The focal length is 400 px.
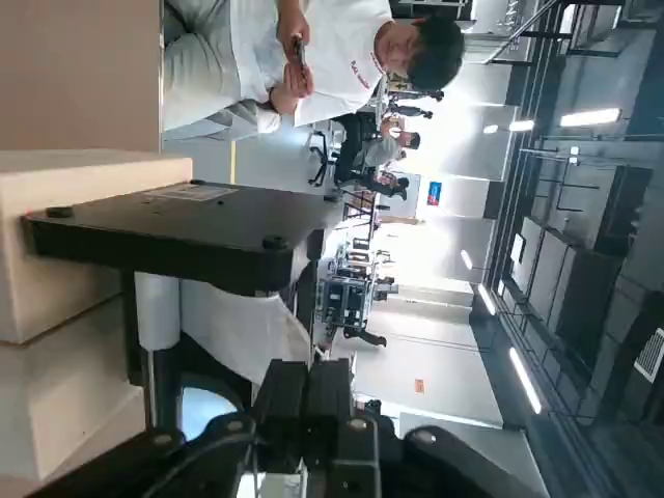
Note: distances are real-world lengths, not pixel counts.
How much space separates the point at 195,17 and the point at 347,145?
371.2cm

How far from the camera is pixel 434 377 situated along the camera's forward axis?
6.333m

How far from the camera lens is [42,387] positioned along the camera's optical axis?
248 millimetres

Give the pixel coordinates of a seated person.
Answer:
[310, 53]

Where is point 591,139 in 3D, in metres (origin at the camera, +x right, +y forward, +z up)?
(3.362, 5.210, 1.492)

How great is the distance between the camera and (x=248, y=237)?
220 millimetres

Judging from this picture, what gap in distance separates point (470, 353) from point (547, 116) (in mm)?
3975

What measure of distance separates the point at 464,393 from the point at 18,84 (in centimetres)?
665.4

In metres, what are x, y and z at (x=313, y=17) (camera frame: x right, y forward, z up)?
(-0.062, 1.148, 0.681)

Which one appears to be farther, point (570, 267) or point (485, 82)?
point (485, 82)

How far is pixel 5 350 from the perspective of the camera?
231mm

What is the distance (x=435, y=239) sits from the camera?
6785 millimetres

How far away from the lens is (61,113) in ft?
1.148

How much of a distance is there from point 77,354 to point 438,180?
265.17 inches

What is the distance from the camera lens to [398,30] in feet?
3.825

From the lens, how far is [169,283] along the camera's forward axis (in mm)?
242

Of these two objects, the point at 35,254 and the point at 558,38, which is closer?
the point at 35,254
